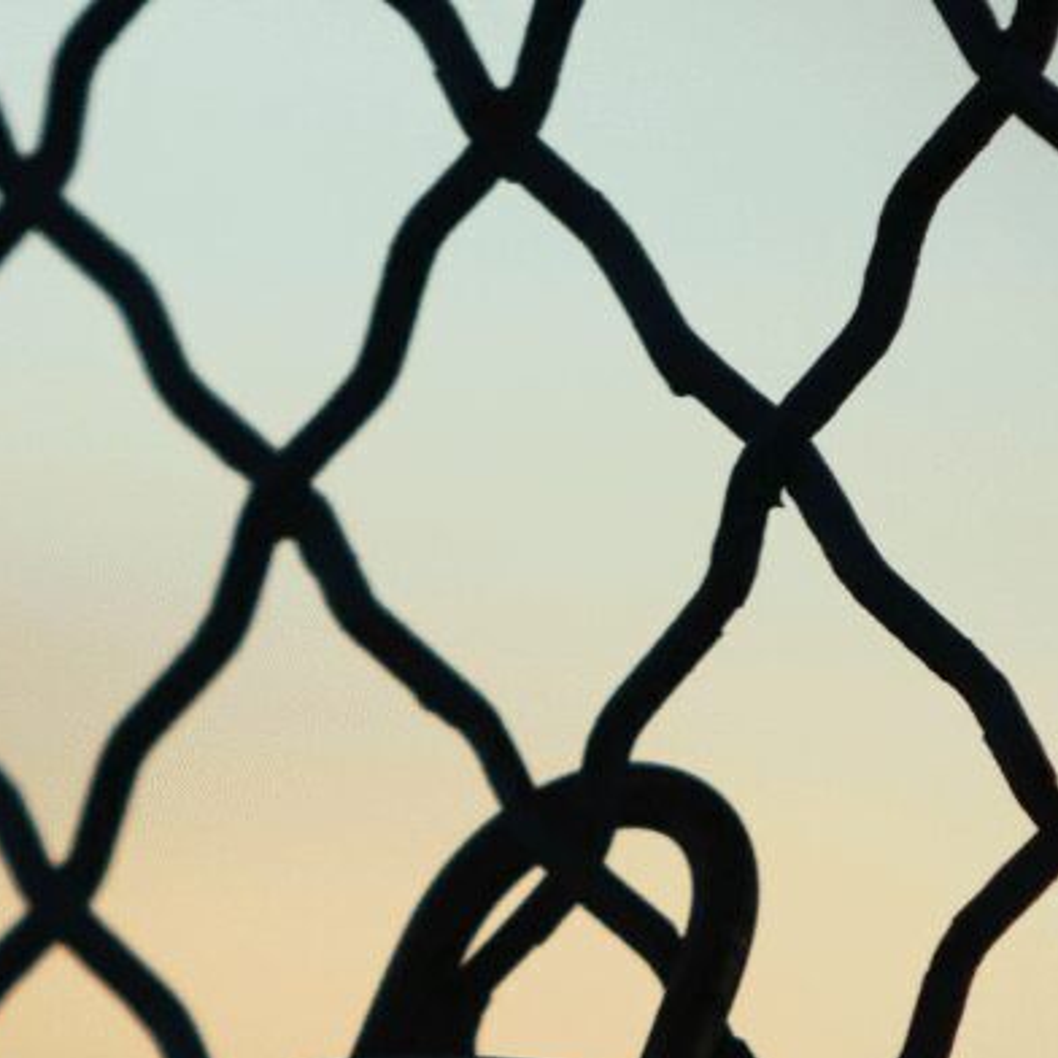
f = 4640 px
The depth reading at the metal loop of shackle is 0.431 m.
